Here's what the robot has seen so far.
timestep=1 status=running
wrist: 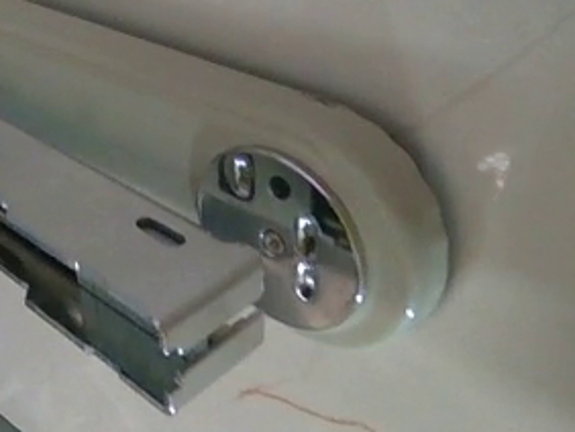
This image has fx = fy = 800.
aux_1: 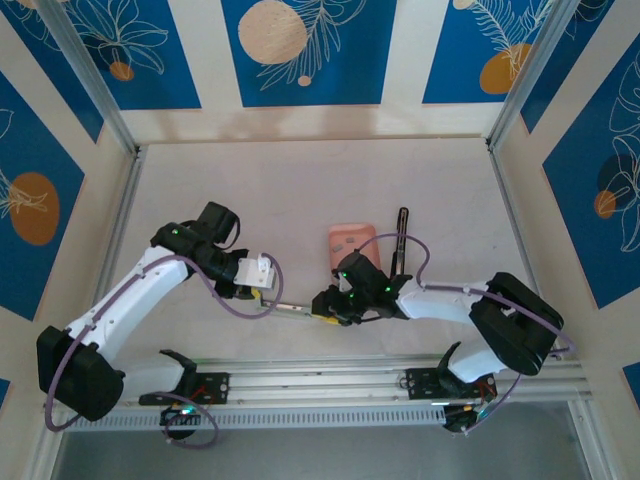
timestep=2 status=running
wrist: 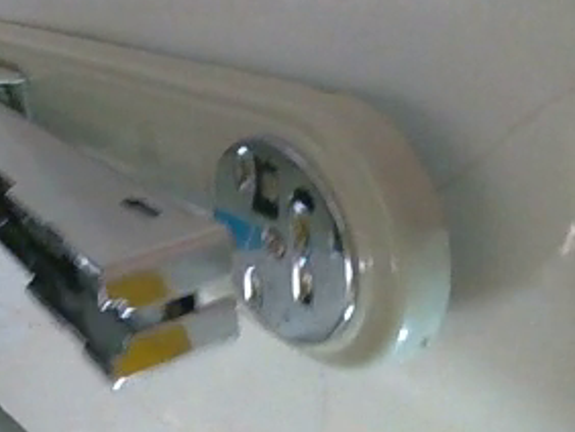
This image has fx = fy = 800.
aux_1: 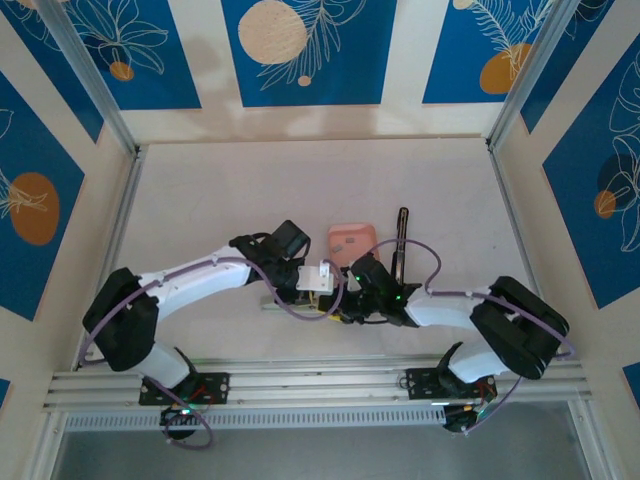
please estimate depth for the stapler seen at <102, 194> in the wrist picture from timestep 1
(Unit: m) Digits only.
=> 0.10
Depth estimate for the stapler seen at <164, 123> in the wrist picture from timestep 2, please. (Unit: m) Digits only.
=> 0.13
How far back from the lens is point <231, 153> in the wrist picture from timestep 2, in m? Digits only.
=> 0.11
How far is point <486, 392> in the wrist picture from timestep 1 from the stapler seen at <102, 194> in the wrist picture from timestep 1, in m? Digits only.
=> 0.06
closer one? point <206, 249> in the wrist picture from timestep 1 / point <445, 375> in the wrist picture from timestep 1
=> point <206, 249> in the wrist picture from timestep 1
